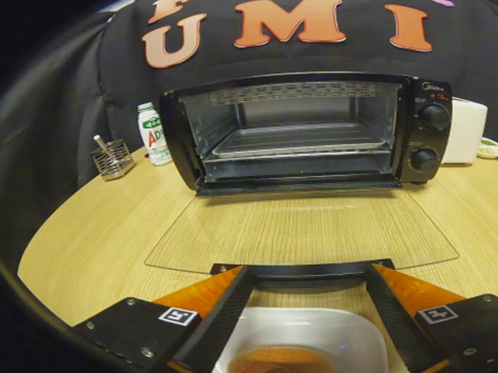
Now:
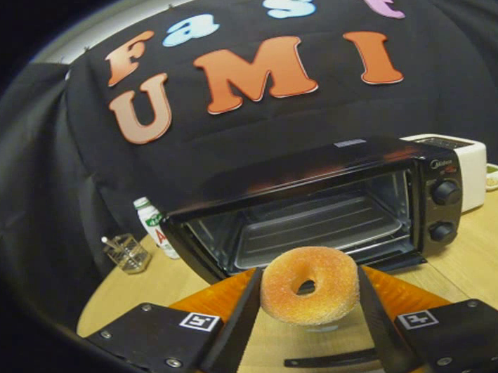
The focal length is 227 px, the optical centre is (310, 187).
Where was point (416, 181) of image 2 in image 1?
[406, 98]
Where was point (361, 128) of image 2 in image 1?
hidden
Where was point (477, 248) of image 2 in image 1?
[456, 195]
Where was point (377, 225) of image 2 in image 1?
[362, 141]
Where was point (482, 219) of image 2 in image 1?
[467, 174]
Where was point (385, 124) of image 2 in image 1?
hidden
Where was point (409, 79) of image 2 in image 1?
[437, 52]
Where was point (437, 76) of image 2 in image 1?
[462, 56]
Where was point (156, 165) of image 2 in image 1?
[172, 86]
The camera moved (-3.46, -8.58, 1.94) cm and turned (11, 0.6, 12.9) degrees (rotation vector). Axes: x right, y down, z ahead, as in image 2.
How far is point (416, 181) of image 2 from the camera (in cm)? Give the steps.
In image 1: (406, 98)
Lens distortion: too large to triangulate
Depth ≈ 22.7 cm
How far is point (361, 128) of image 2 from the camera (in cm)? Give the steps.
In image 1: hidden, so can't triangulate
Depth ≈ 71.2 cm
